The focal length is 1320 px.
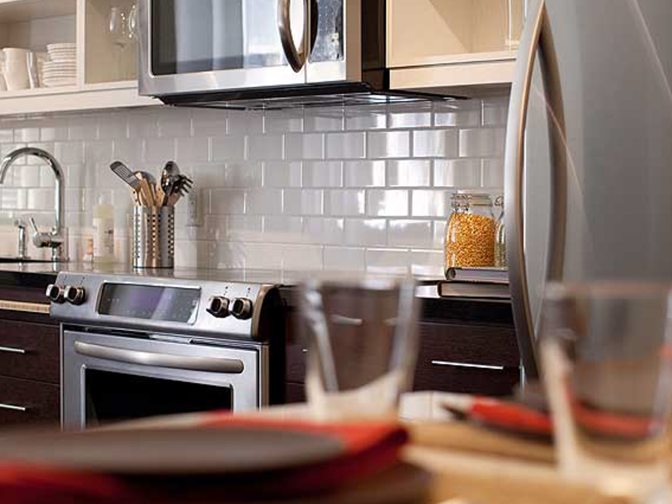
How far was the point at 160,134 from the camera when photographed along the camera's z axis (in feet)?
14.4

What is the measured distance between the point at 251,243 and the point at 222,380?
3.28 feet

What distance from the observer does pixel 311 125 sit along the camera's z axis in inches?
156

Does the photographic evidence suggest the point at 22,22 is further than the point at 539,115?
Yes

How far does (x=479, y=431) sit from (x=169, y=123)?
3490 millimetres

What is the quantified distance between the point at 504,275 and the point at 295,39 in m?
0.81

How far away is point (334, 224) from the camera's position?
12.8ft

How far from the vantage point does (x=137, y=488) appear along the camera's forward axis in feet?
2.30

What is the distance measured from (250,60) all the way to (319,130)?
51 cm

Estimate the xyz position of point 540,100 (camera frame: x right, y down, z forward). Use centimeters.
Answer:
(40, -29, 256)

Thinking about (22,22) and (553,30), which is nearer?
(553,30)

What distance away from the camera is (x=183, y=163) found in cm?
433

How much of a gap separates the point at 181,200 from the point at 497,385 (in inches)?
73.4

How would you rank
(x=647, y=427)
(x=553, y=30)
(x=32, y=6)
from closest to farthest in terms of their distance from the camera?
1. (x=647, y=427)
2. (x=553, y=30)
3. (x=32, y=6)

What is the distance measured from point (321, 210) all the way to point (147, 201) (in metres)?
0.58

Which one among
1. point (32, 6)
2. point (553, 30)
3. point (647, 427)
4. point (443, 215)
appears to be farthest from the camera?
point (32, 6)

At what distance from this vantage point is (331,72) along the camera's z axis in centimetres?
328

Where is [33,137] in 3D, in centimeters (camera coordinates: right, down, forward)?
(-112, -42, 488)

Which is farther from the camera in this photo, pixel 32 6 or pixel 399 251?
pixel 32 6

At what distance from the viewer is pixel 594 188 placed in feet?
8.20

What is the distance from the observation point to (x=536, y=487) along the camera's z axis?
80cm

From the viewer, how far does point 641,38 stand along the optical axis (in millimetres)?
2446

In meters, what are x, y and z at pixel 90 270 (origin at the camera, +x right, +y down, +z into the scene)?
(-0.69, 0.05, 3.72)
